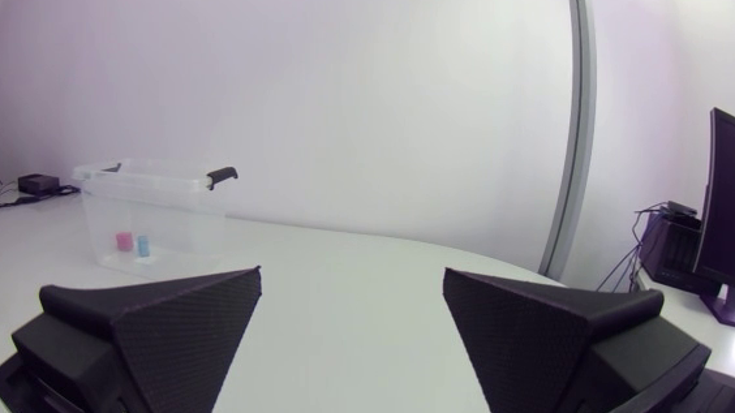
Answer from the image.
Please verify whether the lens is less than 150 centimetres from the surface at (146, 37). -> yes
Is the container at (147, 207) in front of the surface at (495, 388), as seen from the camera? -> no
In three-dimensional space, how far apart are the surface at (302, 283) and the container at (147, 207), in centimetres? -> about 28.5 centimetres
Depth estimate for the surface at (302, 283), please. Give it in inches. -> about 19.3 inches
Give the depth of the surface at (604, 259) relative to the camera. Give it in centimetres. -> about 95.2 centimetres
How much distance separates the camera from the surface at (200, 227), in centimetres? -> about 38.3 centimetres
